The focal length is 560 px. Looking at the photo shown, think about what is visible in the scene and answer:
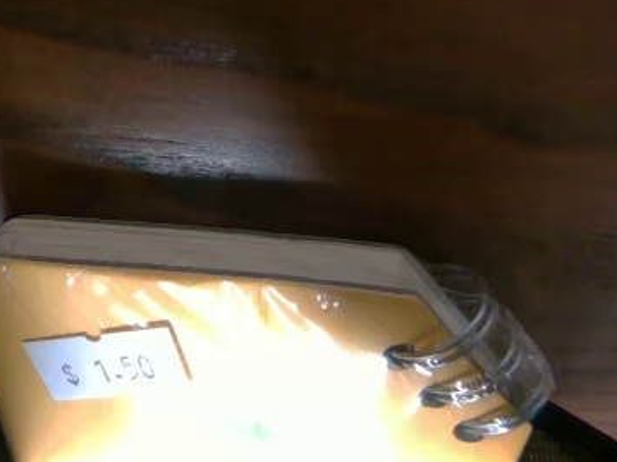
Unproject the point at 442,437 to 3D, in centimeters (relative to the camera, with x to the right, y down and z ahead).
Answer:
(1.9, 2.9, 8.2)

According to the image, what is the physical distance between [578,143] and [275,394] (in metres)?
0.052

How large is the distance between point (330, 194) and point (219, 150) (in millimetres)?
17

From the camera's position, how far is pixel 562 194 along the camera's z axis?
0.261ft

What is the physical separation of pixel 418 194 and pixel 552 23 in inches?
1.01

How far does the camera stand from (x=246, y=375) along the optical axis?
77 millimetres

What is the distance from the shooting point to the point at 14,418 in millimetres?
80

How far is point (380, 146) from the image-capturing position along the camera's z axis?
0.245ft

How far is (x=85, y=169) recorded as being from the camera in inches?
2.90

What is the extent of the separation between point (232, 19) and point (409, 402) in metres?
0.056

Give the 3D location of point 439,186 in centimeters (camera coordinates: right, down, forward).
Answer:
(1.7, -0.6, 7.8)

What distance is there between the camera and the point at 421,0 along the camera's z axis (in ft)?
0.214

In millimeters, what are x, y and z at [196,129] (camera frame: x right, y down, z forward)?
(-15, -13, 72)

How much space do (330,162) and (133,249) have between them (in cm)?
2.9

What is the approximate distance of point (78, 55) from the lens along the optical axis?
0.216 feet

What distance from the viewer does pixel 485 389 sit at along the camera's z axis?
0.253 feet

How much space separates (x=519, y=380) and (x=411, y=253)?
2.2 centimetres

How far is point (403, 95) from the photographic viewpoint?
0.071 metres
